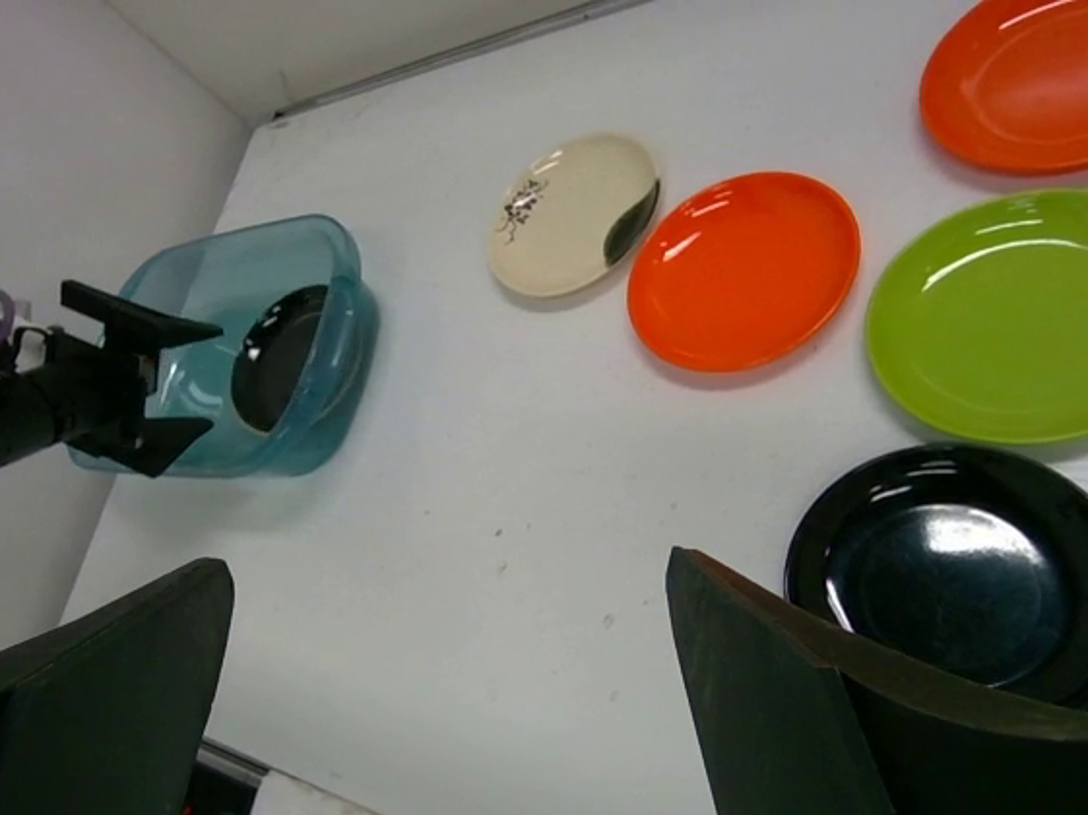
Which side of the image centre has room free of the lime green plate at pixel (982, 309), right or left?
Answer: left
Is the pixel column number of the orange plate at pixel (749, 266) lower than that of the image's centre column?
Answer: no
